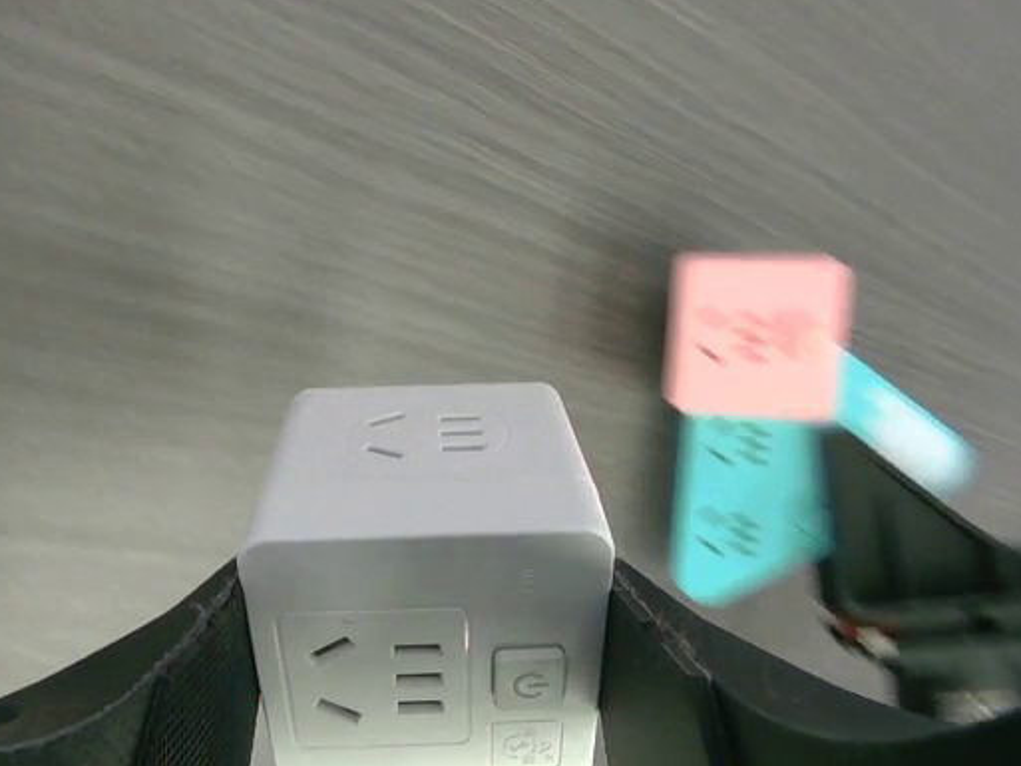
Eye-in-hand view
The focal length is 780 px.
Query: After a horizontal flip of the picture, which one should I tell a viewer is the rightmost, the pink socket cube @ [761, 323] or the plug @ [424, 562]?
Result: the plug
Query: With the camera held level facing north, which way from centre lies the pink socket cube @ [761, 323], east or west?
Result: east
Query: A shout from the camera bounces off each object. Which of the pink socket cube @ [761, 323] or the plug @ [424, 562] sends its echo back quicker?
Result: the plug
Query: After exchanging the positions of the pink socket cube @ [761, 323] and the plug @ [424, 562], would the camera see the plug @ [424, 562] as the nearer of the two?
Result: no
